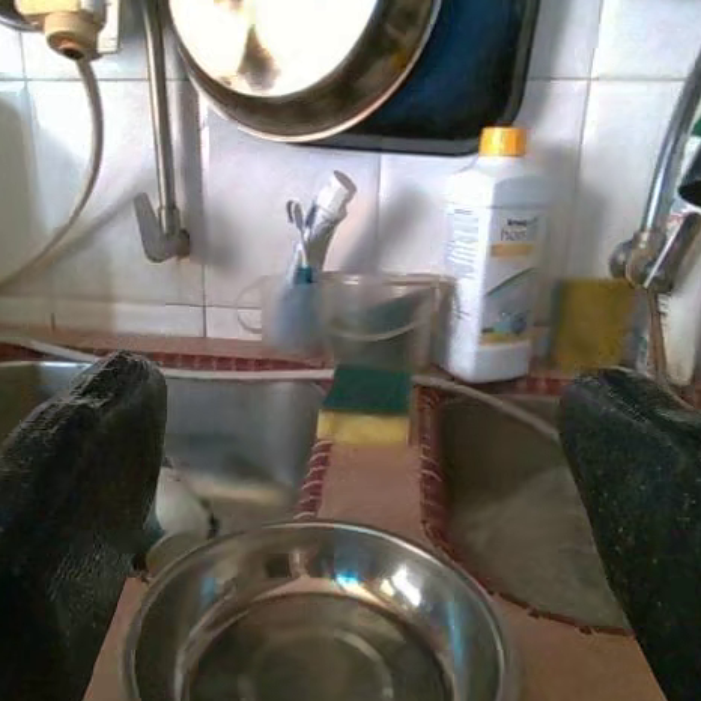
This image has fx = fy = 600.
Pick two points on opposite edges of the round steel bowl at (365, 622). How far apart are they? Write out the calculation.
Actual size ≈ 14.3 cm
Opposite edges: (134, 622), (498, 622)
Size in the image = 498 - 134 = 364 px
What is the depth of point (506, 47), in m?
0.522
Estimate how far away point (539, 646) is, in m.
0.256
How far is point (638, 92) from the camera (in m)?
0.556
